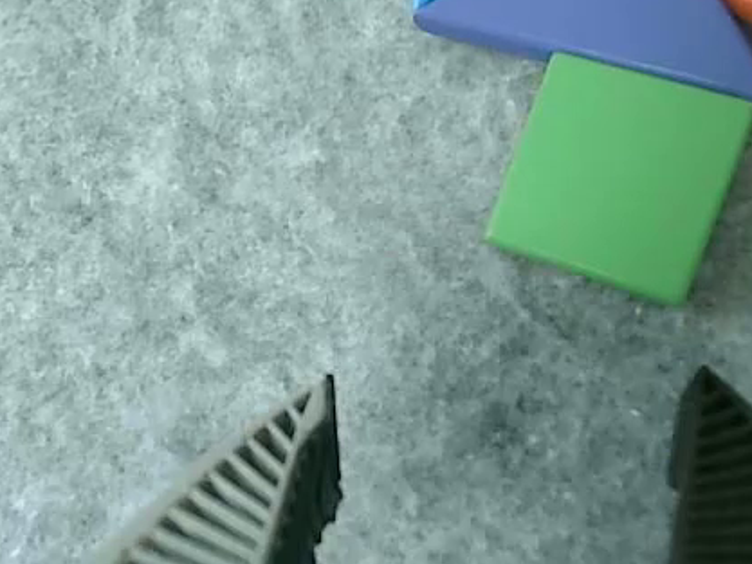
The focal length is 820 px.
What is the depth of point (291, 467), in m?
0.101
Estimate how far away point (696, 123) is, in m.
0.120
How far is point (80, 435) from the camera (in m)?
0.153
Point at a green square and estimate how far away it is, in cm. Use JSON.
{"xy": [623, 166], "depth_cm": 12.3}
